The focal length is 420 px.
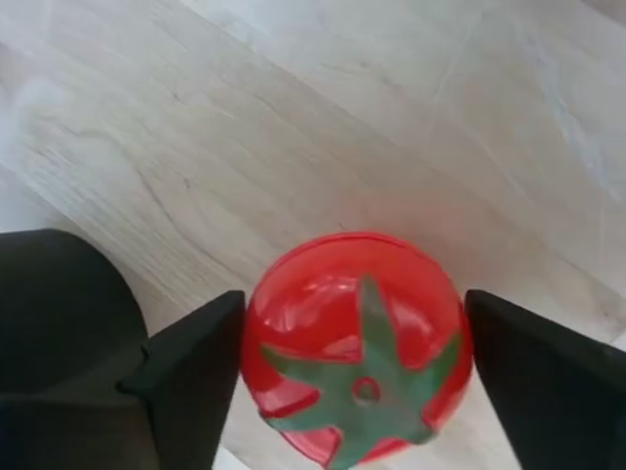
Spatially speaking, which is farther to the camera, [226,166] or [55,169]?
[55,169]

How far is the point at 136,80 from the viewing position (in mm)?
142

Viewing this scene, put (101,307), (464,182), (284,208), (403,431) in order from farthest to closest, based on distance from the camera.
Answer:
1. (101,307)
2. (284,208)
3. (464,182)
4. (403,431)

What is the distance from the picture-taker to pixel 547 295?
11.0 cm

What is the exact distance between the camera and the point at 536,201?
105mm

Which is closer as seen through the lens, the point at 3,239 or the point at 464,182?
the point at 464,182

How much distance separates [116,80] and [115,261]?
70mm

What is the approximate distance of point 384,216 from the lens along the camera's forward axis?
0.400ft

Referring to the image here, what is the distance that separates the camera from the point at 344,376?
0.085 m

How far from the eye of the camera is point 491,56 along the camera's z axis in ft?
0.328

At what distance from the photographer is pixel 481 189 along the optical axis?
4.31 inches

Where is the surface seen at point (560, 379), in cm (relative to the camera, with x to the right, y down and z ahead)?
(4.2, 2.5, 7.1)

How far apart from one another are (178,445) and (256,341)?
0.090ft

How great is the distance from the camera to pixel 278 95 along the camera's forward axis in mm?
124

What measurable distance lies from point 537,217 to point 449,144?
0.029 m

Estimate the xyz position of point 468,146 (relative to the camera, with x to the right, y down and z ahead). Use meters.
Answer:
(0.040, -0.023, 0.108)

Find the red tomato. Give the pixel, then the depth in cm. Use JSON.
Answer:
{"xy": [356, 345], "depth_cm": 8.4}

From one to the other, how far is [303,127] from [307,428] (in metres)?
0.080
